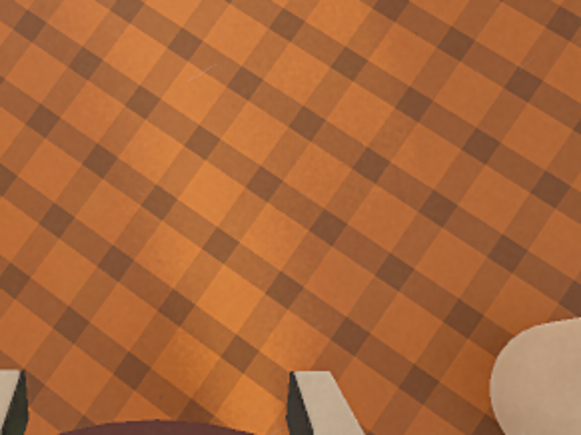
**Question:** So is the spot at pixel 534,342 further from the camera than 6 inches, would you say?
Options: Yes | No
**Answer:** Yes

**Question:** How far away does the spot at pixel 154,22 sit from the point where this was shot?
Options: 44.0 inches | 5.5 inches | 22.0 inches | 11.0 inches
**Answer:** 11.0 inches

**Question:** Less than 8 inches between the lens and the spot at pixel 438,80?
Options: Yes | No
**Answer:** No

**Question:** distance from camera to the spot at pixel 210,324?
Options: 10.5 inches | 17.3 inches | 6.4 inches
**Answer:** 10.5 inches

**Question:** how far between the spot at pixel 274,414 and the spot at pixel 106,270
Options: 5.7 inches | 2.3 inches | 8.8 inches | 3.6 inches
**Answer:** 3.6 inches

